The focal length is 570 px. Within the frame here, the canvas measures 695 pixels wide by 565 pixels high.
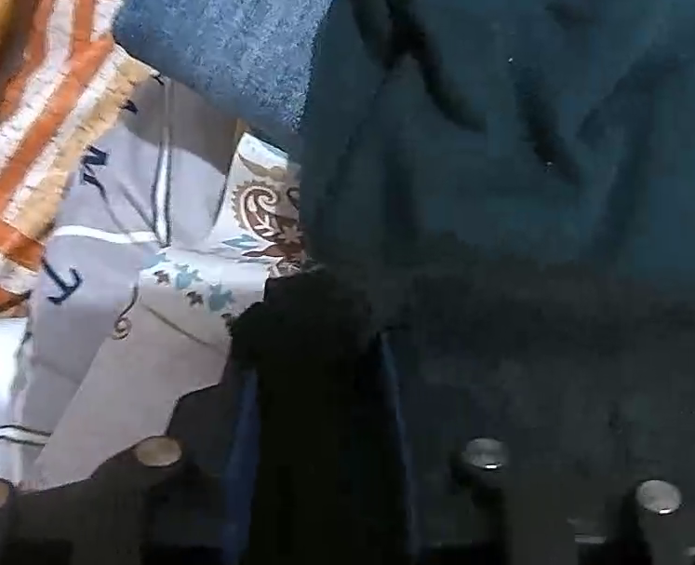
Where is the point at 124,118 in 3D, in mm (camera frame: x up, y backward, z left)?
(59, -194, 83)

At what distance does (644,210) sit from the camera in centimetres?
13.6

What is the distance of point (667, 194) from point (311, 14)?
10.7cm

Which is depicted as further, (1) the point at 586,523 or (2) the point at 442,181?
(2) the point at 442,181

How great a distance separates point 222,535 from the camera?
0.066 meters

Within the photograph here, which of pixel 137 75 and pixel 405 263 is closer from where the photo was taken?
pixel 405 263

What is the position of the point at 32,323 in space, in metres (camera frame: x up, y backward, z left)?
(-0.018, -0.187, 0.114)

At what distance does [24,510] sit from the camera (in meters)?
0.068

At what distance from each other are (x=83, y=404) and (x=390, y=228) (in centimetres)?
9.0

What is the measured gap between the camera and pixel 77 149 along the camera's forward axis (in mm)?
205

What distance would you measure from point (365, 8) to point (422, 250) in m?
0.056

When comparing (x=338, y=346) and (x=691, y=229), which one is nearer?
(x=338, y=346)

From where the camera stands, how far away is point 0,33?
0.579 ft

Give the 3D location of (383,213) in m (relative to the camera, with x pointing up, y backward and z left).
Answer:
(0.015, -0.123, -0.008)

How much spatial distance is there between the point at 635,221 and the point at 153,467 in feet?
0.410

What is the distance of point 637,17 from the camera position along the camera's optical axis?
133 millimetres

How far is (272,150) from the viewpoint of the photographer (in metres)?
0.149

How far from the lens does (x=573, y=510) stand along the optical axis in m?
0.069

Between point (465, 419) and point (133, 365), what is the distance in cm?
8.6

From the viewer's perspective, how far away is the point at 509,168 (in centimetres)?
12.2

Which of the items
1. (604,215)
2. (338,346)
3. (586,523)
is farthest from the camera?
(604,215)

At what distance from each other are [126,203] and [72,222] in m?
0.028

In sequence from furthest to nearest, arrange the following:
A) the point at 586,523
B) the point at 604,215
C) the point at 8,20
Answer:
the point at 8,20 → the point at 604,215 → the point at 586,523
